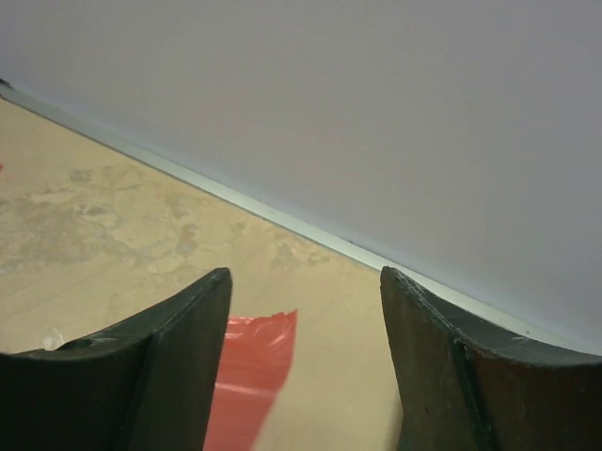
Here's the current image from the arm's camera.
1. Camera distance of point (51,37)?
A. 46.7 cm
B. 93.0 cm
A
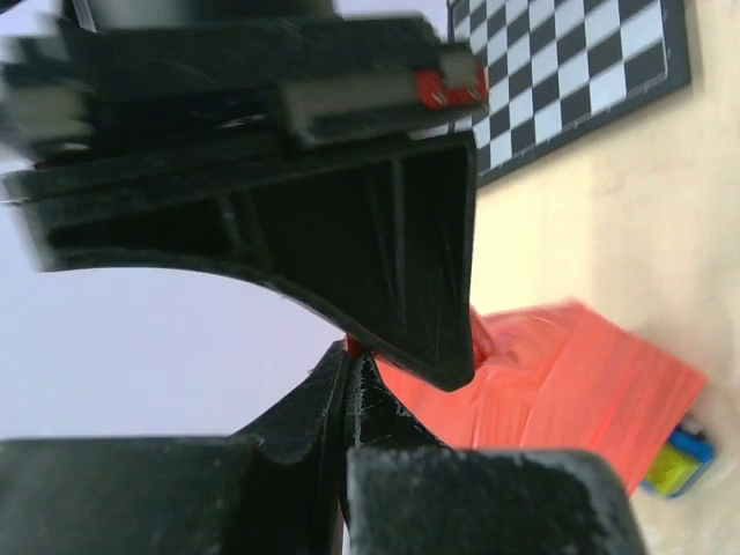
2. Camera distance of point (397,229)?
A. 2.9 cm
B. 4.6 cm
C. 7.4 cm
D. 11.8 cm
D
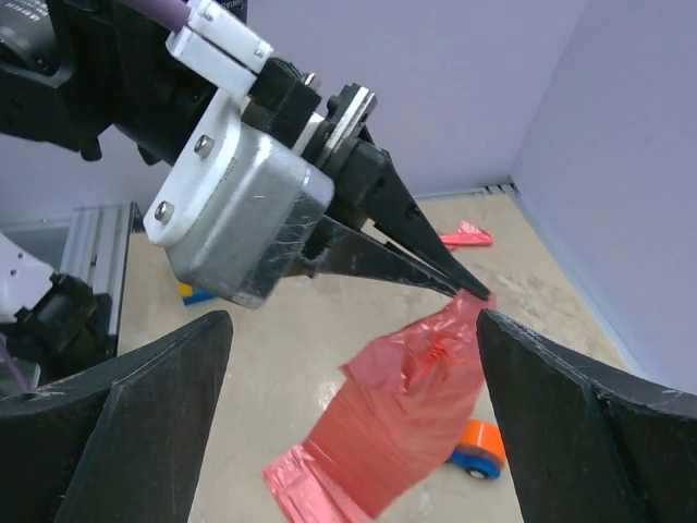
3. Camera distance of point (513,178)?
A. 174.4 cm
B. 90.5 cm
B
